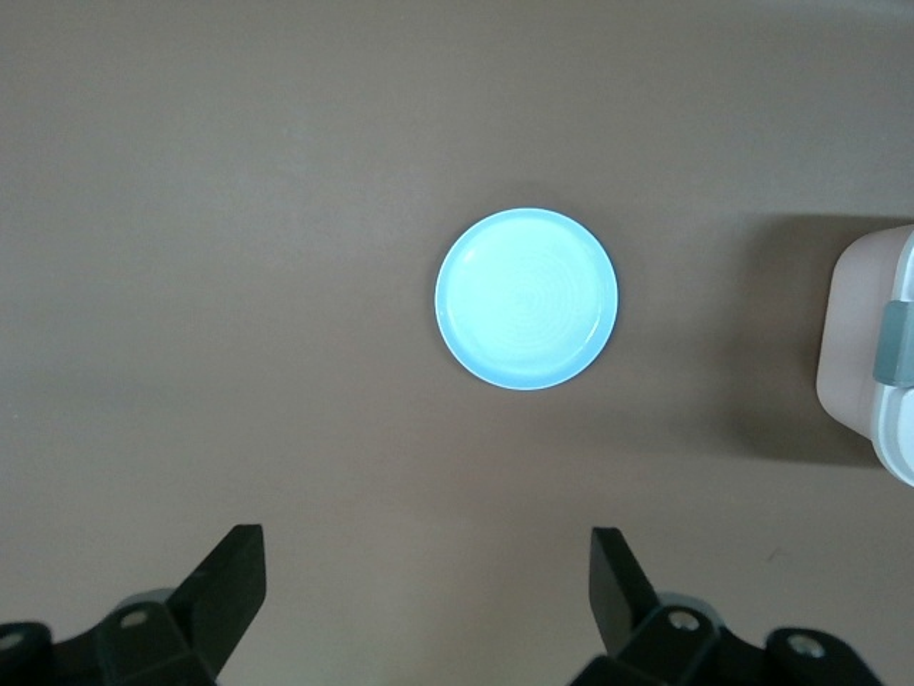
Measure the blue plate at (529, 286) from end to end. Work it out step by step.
Actual size ≈ 18.6 cm
Edges: (436, 299), (617, 299)
Size in the image = 617 - 436 = 181 px
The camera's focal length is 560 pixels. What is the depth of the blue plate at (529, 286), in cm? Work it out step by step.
Distance = focal length * actual size / size in the image = 560 * 18.6 / 181 = 57.5 cm
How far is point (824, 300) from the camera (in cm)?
56.5
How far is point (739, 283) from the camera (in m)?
0.569
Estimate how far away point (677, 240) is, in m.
0.567
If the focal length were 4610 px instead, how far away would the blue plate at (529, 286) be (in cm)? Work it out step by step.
Distance = focal length * actual size / size in the image = 4610 * 18.6 / 181 = 473.7 cm
